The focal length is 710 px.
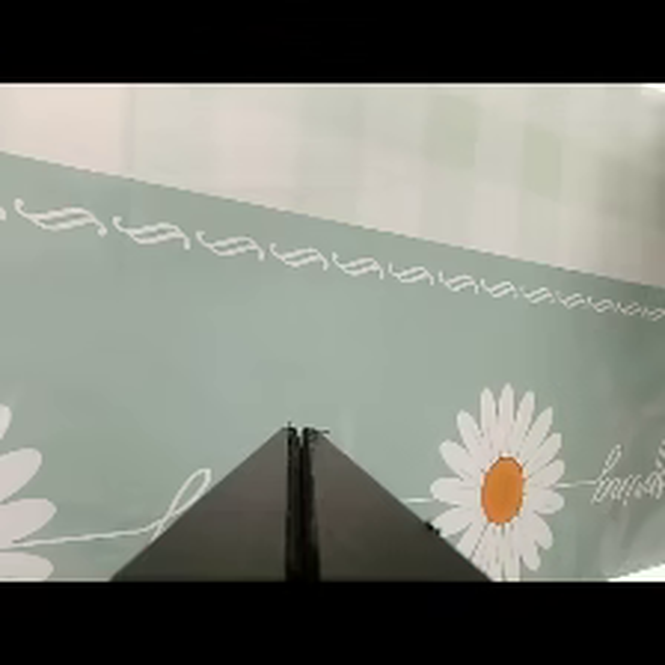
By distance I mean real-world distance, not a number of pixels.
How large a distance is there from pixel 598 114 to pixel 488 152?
0.354 ft

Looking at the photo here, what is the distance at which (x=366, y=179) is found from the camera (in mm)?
328

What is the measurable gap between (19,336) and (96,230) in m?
0.05

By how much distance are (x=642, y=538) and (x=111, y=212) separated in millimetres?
420

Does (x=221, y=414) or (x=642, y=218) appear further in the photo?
(x=642, y=218)

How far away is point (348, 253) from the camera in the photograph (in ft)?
1.06

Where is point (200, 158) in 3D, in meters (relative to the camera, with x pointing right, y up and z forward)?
(-0.043, 0.072, 0.277)

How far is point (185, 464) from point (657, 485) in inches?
14.53

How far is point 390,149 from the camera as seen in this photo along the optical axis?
0.34m

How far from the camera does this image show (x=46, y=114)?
0.24 m

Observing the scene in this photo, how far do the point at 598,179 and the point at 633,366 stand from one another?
0.417ft

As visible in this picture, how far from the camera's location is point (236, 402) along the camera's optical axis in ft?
0.95

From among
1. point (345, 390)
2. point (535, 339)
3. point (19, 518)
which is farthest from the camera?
point (535, 339)

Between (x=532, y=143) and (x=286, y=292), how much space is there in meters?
0.19

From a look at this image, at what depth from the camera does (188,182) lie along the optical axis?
0.901 feet

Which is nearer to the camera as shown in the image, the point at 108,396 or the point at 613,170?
the point at 108,396

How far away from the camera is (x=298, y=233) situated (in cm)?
30.7

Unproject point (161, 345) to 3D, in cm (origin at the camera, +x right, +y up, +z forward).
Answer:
(-5.6, -0.1, 27.1)

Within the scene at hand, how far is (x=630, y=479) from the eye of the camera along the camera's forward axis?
0.48 meters

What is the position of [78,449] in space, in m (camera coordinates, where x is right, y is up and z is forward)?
(-0.082, -0.038, 0.253)

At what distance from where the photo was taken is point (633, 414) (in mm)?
476

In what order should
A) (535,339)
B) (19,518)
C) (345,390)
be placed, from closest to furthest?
(19,518)
(345,390)
(535,339)
